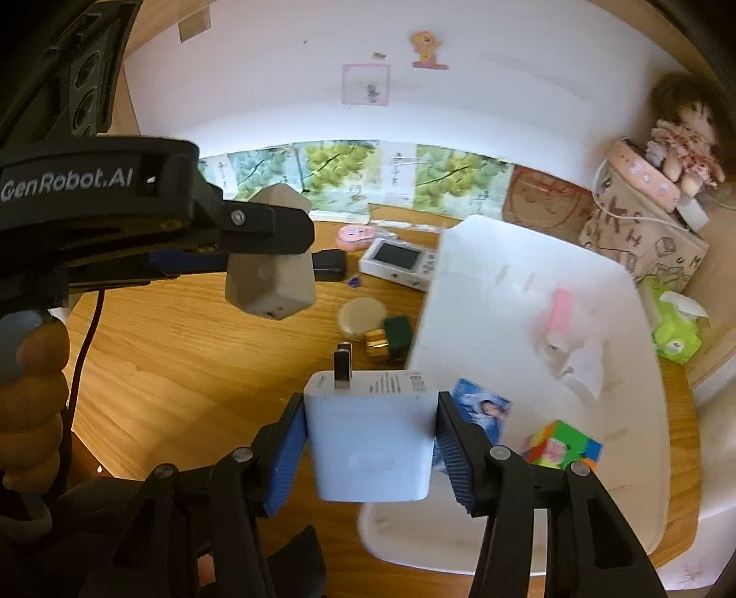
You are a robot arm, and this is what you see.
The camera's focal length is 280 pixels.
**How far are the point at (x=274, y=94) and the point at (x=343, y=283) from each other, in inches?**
14.0 in

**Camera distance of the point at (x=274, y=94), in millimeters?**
331 mm

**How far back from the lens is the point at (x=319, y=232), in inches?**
15.9 in

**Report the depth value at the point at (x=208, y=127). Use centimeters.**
38.4 cm

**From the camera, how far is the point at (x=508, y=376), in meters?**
0.260 m

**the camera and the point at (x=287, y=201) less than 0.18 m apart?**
Yes

